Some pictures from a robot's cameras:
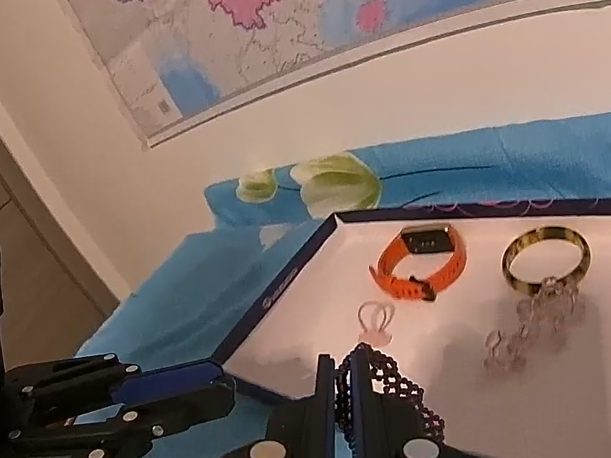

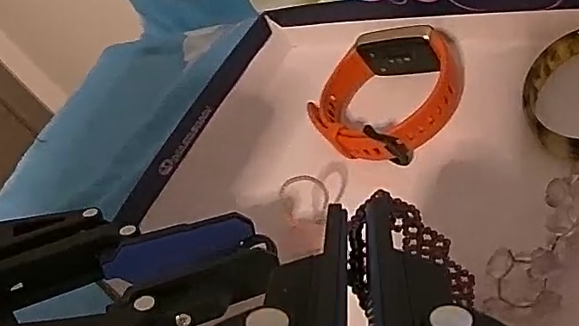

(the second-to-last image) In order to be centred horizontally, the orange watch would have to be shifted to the left.
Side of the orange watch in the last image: right.
